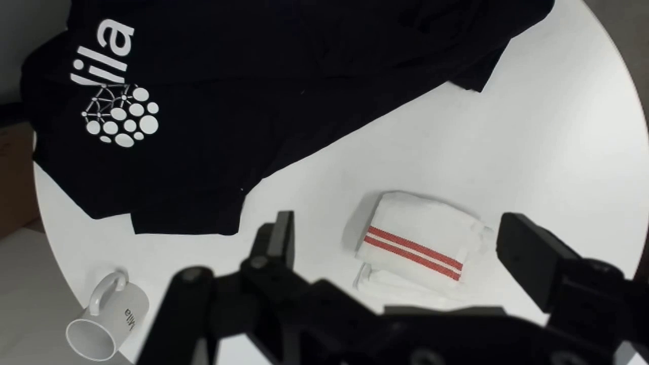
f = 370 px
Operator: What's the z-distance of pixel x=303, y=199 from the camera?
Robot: 553 mm
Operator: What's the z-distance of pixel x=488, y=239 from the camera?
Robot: 537 mm
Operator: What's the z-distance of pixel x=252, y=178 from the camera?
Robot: 537 mm
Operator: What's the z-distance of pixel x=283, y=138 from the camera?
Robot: 508 mm
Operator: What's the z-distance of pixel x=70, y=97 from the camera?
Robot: 519 mm
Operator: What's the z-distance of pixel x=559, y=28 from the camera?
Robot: 431 mm
